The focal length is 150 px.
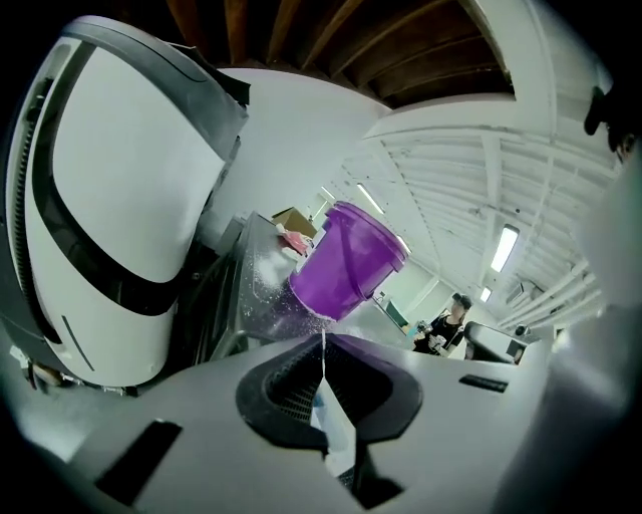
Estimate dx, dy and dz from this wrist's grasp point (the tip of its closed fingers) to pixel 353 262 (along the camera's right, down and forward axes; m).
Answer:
(0.038, -0.050, 0.097)

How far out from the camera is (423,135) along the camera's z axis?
112.1cm

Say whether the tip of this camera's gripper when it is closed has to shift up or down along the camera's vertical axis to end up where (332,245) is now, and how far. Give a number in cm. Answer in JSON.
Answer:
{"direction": "up", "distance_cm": 7.4}

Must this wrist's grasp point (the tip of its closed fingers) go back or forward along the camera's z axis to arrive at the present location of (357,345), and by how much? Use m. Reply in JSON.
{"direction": "back", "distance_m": 0.024}

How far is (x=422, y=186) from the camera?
7.246ft

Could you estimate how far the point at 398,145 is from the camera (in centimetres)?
177.4

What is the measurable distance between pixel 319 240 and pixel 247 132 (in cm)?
132.7

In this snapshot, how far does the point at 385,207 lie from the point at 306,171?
3406 mm

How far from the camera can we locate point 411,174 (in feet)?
7.065

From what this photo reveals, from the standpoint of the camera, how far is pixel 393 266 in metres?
0.218

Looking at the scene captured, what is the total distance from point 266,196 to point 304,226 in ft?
1.738

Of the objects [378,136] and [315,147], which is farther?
[378,136]

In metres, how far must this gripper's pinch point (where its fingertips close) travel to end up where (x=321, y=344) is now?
0.015

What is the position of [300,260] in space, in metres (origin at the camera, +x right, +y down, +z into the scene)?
(-0.035, 0.001, 0.265)

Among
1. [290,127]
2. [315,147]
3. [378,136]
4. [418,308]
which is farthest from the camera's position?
[418,308]

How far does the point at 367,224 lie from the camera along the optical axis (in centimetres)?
19.5

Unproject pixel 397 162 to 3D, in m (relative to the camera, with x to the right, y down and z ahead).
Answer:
(1.314, -1.667, 2.150)

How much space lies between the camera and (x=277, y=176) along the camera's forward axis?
4.060 ft

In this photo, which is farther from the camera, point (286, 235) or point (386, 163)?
point (386, 163)

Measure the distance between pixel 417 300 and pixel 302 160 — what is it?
5.946 meters

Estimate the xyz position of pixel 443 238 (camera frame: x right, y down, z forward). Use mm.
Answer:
(2934, -512, 3001)

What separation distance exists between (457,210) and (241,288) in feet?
10.175

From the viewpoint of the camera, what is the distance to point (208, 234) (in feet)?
3.929

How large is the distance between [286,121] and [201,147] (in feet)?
4.255

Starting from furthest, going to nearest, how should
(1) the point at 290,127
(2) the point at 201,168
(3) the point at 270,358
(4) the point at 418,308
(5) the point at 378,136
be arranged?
(4) the point at 418,308 > (5) the point at 378,136 > (1) the point at 290,127 > (2) the point at 201,168 > (3) the point at 270,358

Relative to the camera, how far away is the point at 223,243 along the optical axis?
94.6 cm
